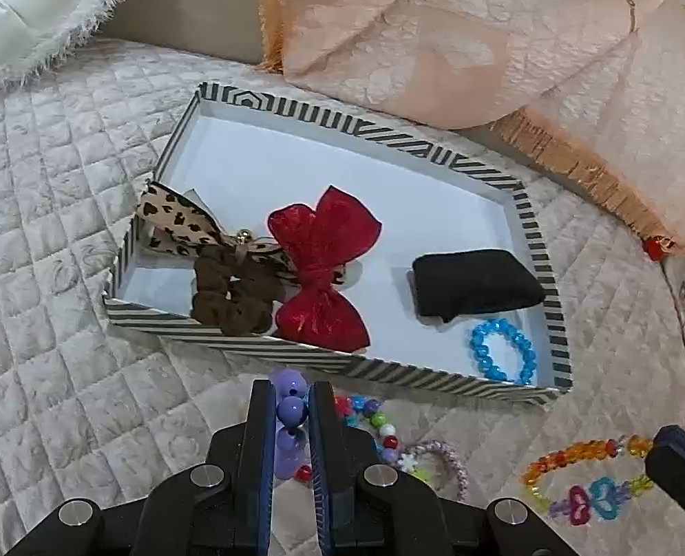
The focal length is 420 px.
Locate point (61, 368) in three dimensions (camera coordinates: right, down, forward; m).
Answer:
(-0.163, 0.052, 0.205)

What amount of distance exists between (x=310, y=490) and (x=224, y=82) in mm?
393

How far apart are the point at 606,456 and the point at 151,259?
0.41 meters

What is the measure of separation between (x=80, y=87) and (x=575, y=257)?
0.57 meters

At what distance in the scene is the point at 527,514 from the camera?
0.218 ft

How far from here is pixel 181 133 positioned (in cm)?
30.5

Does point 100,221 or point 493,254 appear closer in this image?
point 100,221

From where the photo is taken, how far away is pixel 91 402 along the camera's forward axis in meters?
0.20

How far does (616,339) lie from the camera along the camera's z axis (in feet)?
1.30

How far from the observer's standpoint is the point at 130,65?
15.19 inches

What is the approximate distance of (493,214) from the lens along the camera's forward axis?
1.370 feet

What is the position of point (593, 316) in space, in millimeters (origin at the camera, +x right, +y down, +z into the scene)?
(270, 38, 398)

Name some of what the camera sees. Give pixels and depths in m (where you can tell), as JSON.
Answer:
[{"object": "brown scrunchie", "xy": [229, 296], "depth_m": 0.233}, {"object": "orange-and-yellow bracelet", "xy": [587, 482]}, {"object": "black folded cloth", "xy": [477, 274], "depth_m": 0.316}, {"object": "leopard bow", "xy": [183, 226], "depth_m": 0.248}, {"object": "red bow", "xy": [325, 264], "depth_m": 0.267}, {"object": "purple bead bracelet", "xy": [291, 409]}]

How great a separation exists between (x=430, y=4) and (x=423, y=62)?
68 mm

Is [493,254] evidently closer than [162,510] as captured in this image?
No

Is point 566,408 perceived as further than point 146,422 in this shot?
Yes

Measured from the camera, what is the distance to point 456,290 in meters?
0.31

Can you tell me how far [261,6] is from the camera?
0.36m
